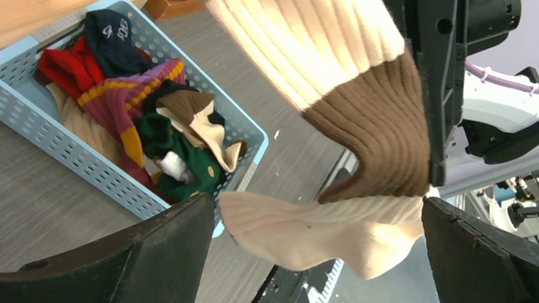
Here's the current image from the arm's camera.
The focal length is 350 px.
Suppose a toy car drives from the sock @ <122, 62> straight to the photo's right side. Does it have to cross the middle of the photo? Yes.
Which side should I shove the blue basket @ <21, 103> from, left or right, so it slides out of the frame across the closer side edge? Right.
Which vertical rule-of-thirds line is the blue basket @ <21, 103> nearer to: left or right? Left.
